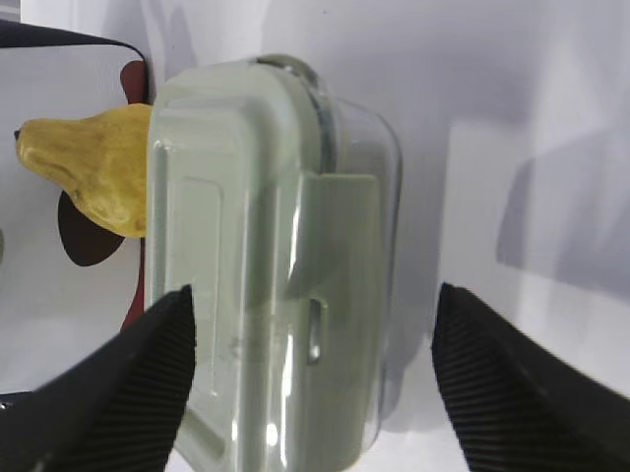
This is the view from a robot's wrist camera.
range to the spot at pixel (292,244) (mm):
125
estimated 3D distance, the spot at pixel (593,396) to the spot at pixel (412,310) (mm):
99
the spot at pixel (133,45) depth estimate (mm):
358
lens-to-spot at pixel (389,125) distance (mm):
177
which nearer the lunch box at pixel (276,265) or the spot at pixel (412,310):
lunch box at pixel (276,265)
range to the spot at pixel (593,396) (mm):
73
